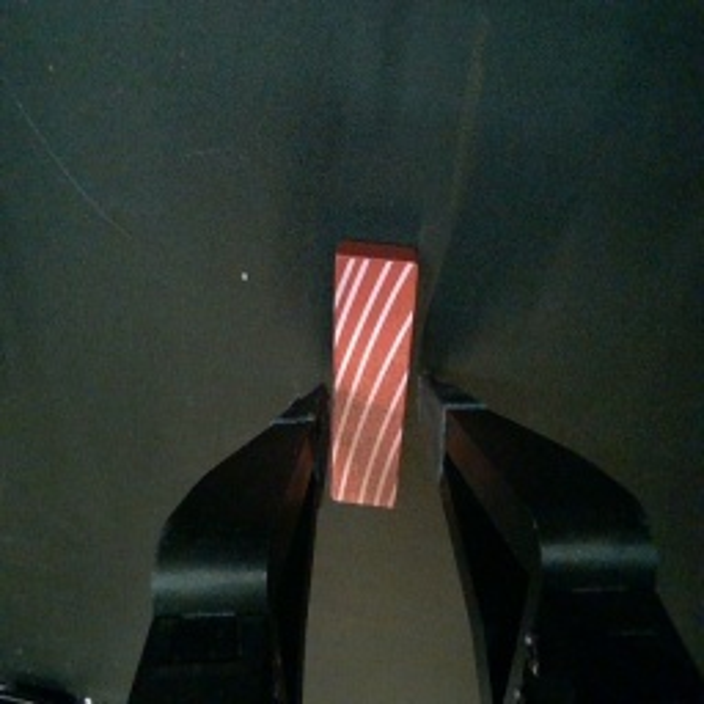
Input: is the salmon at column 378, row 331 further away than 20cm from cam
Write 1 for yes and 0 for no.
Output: 0
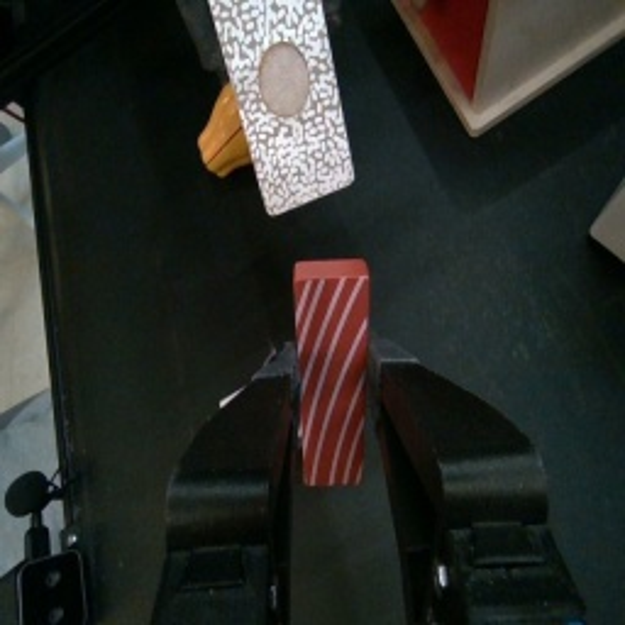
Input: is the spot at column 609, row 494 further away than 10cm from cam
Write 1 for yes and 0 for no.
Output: 1
